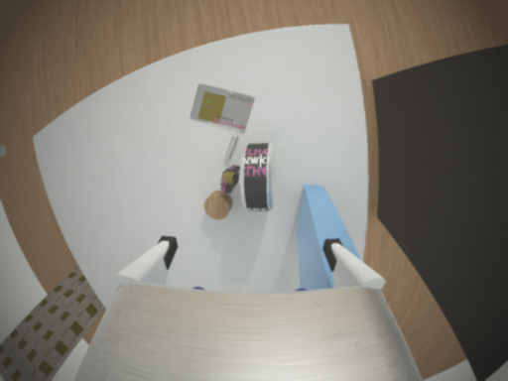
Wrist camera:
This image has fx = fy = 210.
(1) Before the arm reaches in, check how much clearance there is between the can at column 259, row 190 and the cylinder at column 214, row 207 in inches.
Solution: 1.3 inches
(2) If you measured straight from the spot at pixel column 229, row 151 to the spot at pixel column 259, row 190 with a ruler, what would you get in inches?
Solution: 3.8 inches
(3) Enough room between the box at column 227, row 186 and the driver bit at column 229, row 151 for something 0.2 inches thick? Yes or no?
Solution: yes
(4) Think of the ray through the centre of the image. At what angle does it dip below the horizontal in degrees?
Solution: 69 deg
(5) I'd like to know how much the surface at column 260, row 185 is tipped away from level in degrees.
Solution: 5 deg
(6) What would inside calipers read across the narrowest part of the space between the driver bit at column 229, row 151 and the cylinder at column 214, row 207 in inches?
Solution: 2.1 inches
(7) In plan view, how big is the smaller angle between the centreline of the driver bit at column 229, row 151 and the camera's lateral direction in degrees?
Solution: 67 deg
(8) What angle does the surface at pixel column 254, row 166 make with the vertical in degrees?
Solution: 57 deg
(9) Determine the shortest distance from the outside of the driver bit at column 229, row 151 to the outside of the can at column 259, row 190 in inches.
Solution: 0.9 inches
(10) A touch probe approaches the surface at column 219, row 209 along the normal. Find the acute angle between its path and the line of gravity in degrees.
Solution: 0 deg
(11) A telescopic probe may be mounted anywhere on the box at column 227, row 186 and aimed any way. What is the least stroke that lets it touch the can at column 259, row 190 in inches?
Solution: 0.6 inches
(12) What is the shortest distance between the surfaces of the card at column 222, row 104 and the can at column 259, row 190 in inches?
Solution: 1.1 inches
